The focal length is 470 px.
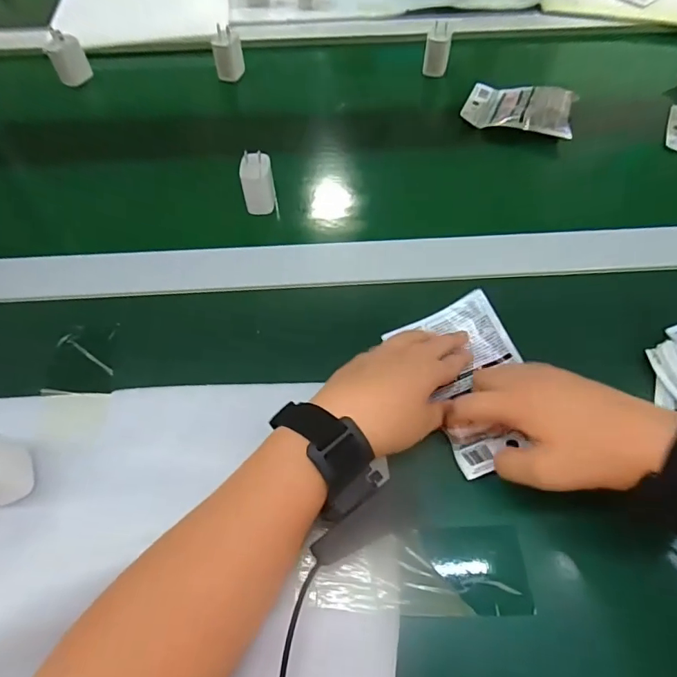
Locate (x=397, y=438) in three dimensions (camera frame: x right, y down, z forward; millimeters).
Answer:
(38, 65, 301)

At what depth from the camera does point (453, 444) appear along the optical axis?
353mm

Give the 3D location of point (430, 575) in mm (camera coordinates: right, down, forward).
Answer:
(61, 158, 309)

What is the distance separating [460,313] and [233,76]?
18.76 inches

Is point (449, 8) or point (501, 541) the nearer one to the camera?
point (501, 541)

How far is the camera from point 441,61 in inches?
24.77

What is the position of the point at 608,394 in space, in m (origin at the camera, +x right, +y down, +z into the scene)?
(0.171, 0.036, 0.294)

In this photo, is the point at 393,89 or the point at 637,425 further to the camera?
the point at 393,89

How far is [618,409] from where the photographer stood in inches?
10.89

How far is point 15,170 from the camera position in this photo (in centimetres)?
81.4

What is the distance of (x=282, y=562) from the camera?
27.4 centimetres

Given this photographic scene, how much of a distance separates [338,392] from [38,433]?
0.23 meters

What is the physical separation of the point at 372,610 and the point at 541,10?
2.743ft

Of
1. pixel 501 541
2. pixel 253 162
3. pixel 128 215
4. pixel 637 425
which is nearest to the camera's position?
pixel 637 425

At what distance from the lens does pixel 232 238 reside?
2.748 feet

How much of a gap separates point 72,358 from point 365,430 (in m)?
0.27

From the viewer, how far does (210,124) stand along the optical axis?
2.452 ft

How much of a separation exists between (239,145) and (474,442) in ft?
2.08

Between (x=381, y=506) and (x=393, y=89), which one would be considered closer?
(x=381, y=506)

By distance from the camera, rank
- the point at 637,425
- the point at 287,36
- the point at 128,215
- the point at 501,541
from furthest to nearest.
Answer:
the point at 128,215
the point at 287,36
the point at 501,541
the point at 637,425

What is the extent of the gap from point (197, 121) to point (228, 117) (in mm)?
48

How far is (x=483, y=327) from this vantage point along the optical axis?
1.324 feet

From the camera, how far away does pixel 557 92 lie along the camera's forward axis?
1.878 feet
